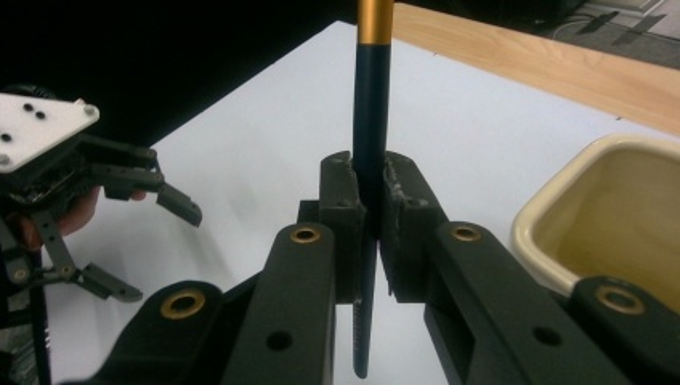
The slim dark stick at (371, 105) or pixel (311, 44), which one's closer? the slim dark stick at (371, 105)
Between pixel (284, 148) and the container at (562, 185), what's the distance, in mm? 291 mm
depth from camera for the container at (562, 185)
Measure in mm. 146 mm
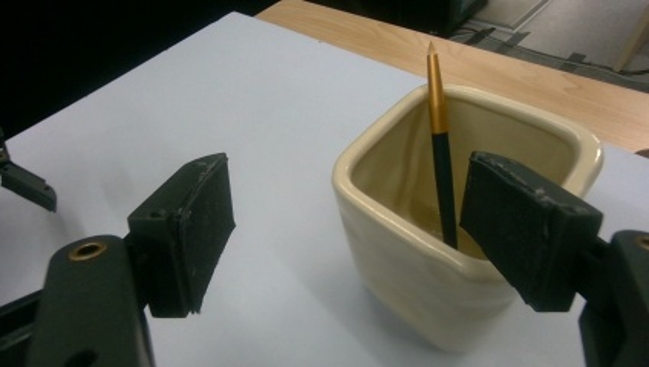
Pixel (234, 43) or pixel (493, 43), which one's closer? pixel (234, 43)
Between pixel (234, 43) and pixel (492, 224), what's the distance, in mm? 450 mm
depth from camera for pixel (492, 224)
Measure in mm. 90 mm
